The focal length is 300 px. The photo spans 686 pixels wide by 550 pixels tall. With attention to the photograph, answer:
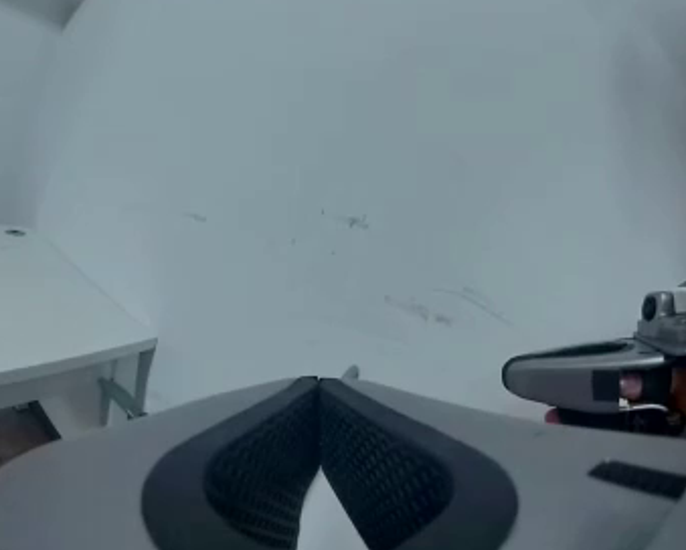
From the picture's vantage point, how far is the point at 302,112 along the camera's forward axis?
405mm

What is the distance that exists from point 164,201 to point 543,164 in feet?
1.994

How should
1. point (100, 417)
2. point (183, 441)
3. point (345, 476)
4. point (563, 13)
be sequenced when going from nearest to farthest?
1. point (183, 441)
2. point (345, 476)
3. point (563, 13)
4. point (100, 417)

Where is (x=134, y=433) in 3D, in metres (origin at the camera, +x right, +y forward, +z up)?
(-0.051, 0.064, -0.042)

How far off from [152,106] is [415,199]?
587 millimetres

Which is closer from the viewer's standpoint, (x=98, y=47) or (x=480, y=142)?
(x=480, y=142)

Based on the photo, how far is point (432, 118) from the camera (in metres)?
0.346

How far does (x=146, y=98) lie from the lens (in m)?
0.529

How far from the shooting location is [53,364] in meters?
0.348

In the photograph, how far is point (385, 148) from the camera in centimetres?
36.9

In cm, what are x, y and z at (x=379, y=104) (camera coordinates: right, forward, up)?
(5.2, 36.7, 22.6)

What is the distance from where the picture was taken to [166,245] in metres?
0.512

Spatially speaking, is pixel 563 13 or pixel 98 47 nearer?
pixel 563 13

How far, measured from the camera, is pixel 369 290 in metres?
0.390

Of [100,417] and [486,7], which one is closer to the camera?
[486,7]

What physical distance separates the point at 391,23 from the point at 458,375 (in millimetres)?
485

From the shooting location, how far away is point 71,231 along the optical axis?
2.166 feet

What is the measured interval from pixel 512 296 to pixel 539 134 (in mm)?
193

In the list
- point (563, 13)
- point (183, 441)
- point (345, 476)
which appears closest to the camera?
point (183, 441)

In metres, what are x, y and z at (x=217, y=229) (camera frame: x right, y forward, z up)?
(-0.204, 0.468, 0.071)

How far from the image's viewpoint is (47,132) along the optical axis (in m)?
0.752

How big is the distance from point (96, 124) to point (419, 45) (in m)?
0.828

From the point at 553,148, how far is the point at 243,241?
43.8 cm
